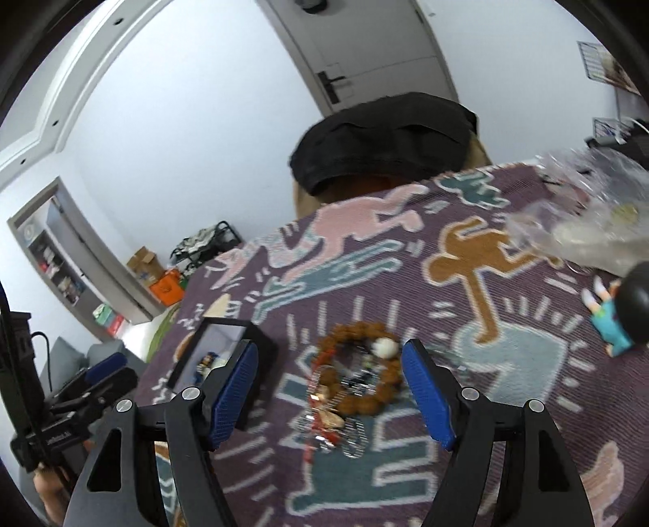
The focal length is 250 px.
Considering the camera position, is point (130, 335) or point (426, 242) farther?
point (130, 335)

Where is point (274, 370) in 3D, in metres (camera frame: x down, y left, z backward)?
(0.107, 0.063, -0.275)

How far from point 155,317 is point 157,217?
1.26 m

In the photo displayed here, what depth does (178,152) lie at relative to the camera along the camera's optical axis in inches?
56.85

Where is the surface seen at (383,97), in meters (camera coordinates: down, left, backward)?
(-0.491, -0.149, -0.535)

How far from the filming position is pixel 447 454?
0.457 feet

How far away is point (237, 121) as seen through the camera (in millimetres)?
1334

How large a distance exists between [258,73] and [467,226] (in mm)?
1586

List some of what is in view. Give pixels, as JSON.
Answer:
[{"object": "brown bead bracelet", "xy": [365, 365]}]

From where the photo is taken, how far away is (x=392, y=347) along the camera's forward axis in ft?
0.66

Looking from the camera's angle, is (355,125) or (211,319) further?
(355,125)

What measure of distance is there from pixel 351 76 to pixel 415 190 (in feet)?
4.27

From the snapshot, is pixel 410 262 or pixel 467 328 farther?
pixel 410 262

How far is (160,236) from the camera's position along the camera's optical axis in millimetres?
1959

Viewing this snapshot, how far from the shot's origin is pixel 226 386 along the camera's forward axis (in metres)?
0.08

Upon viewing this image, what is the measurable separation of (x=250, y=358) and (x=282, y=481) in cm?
16.4

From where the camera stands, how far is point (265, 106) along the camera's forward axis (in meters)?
1.28

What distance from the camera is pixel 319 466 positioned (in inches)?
6.82
